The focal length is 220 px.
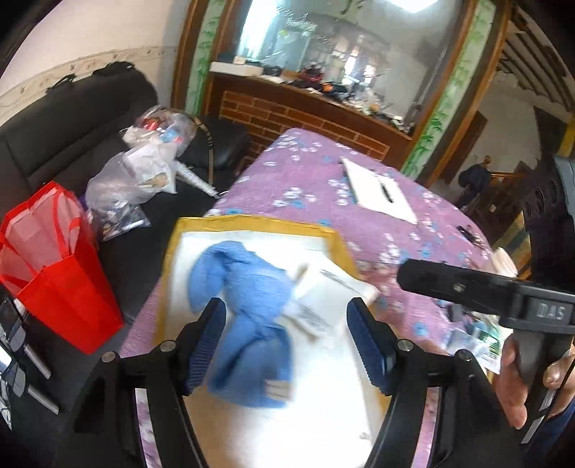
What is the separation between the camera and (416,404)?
45 millimetres

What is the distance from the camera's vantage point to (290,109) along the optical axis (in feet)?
3.329

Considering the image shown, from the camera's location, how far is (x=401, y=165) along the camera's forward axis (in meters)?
1.151

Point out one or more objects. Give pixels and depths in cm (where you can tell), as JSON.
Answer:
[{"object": "red bag", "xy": [54, 273]}, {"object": "crumpled blue cloth", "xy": [248, 324], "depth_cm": 16.9}, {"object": "black sofa", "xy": [54, 136]}]

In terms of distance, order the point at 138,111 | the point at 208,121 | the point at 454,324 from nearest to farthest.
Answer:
the point at 454,324
the point at 138,111
the point at 208,121

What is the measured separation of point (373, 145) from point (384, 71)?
48.6 cm

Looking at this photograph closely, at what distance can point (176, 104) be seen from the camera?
3.712 feet

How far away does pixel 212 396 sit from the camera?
14.5cm

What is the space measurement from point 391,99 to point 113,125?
4.809 ft

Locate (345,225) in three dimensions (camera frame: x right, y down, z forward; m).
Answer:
(0.098, -0.028, 0.360)

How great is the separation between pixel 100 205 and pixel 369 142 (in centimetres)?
125.8

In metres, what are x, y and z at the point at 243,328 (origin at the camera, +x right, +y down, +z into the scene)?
(-0.035, 0.069, 0.166)

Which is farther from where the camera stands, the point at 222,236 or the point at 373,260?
the point at 373,260

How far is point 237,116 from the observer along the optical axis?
43.23 inches

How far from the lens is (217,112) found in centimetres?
111.1

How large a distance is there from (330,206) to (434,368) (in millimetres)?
345

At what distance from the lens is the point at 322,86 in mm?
968
